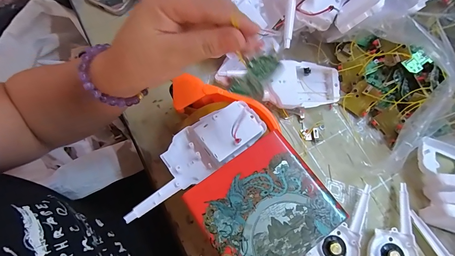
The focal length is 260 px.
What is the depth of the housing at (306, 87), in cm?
35.8
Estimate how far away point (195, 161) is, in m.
0.267
